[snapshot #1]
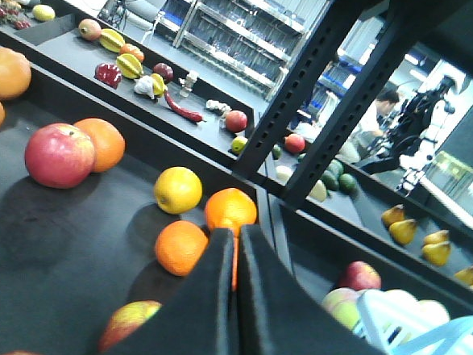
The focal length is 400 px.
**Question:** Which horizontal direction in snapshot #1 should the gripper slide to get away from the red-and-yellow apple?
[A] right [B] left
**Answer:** A

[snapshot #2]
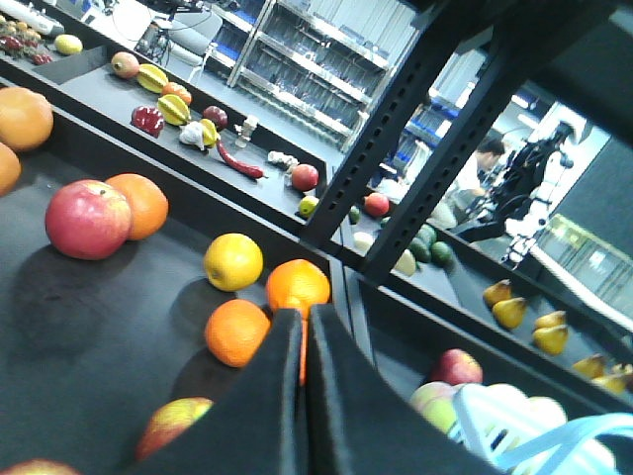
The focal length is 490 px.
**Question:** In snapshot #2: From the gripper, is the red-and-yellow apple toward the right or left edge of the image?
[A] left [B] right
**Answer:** A

